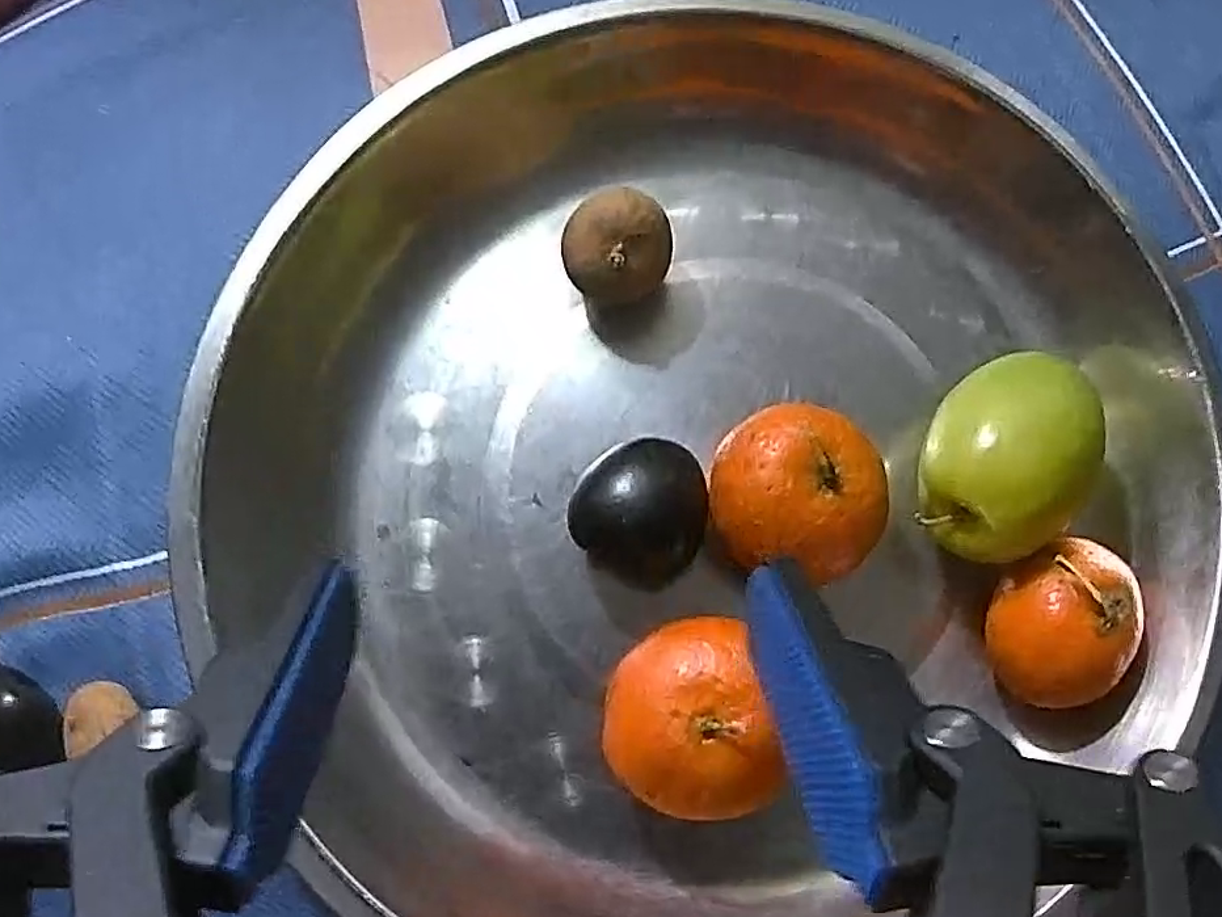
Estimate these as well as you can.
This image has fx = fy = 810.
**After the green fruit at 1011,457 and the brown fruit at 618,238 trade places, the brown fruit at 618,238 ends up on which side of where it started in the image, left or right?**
right

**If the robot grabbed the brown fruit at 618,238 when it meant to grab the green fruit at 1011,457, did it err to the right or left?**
left

